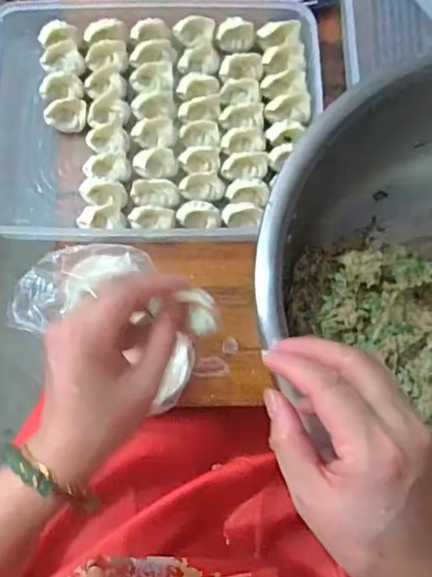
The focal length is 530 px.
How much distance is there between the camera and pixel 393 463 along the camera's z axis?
24.1 cm

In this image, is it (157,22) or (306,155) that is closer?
(306,155)

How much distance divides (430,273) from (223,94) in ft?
0.910

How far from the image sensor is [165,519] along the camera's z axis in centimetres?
47.8

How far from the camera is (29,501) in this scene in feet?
0.960

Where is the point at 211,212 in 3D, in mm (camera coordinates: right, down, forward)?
(-6, -72, 531)

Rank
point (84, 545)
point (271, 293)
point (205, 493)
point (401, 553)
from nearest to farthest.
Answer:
point (401, 553), point (271, 293), point (84, 545), point (205, 493)

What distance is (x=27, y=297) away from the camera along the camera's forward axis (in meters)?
0.463

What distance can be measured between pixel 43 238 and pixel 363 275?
0.296 m

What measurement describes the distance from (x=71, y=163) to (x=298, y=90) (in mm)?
250

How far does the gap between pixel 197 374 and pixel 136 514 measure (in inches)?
5.56

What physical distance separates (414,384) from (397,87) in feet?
0.763

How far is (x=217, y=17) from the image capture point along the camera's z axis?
0.607m

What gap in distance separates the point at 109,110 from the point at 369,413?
43.1 centimetres

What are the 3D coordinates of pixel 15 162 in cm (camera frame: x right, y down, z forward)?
(-21.4, -13.3, 56.6)

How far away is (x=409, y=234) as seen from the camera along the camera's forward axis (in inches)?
22.50

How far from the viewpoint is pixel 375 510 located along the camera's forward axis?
0.802 ft

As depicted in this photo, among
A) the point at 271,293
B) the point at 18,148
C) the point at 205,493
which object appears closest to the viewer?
the point at 271,293

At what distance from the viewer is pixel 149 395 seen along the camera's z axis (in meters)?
0.306

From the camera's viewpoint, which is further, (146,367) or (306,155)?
(306,155)

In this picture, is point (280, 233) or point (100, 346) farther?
point (280, 233)

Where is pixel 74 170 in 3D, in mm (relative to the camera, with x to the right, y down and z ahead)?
(-153, -125, 575)

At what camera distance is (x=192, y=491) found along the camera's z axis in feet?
1.621
